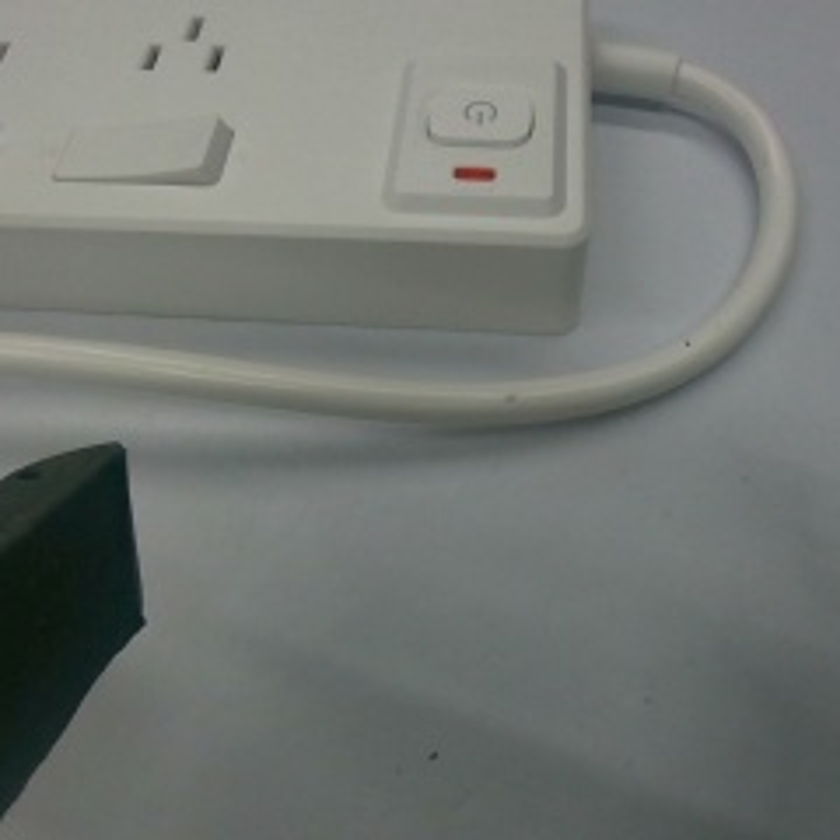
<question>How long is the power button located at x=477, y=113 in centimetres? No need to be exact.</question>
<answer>2 centimeters</answer>
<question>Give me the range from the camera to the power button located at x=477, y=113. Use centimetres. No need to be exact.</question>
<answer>13 centimeters</answer>
